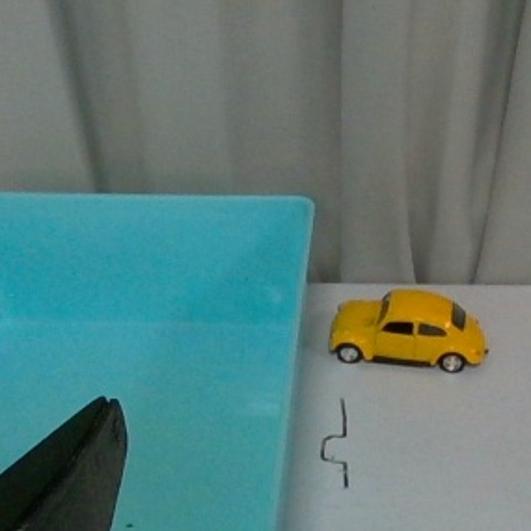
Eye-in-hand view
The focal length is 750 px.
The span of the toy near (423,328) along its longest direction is 10.2cm.
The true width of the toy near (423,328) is 4.7cm.
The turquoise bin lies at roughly 53.5cm from the camera.
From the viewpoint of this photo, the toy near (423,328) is 48.7cm away.
